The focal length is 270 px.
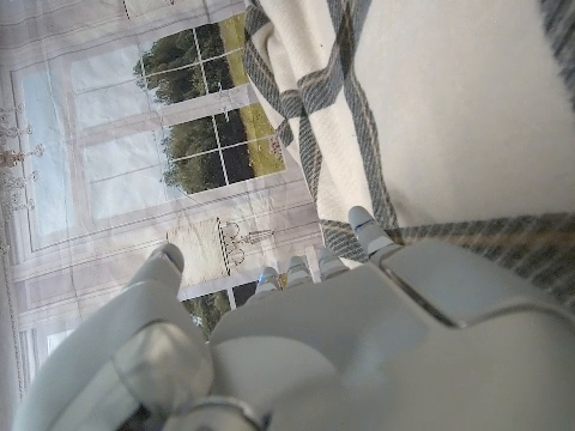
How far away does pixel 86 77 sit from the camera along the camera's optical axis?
21.80 inches

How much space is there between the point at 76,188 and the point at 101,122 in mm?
141

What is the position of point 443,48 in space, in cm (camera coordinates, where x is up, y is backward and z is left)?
(6.9, -13.0, -6.9)

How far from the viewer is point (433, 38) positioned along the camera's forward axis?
5.33 inches

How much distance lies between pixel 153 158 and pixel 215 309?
314 mm

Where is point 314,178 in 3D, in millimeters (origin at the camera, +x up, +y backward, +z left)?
(43, -355, -33)

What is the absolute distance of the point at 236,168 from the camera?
55.1 cm

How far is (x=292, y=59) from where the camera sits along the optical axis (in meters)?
0.318

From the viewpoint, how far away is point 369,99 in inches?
8.32

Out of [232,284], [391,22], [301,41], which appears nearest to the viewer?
[391,22]

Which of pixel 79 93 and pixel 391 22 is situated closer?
pixel 391 22

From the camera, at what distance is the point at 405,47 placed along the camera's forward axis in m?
0.156

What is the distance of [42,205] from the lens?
50.7cm

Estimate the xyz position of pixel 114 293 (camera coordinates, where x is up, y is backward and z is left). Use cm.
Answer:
(-14.2, -48.6, 34.2)

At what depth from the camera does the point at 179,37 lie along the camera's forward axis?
58.0cm

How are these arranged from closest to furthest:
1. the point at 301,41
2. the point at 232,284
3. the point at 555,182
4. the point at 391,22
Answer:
1. the point at 555,182
2. the point at 391,22
3. the point at 301,41
4. the point at 232,284

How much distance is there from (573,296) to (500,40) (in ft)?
0.277

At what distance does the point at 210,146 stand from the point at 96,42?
0.352 meters

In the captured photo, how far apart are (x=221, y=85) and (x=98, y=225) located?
37.4 cm

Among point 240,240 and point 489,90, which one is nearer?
point 489,90

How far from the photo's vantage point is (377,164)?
0.222m

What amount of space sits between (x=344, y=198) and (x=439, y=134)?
0.513ft

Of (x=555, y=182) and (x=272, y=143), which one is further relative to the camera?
(x=272, y=143)
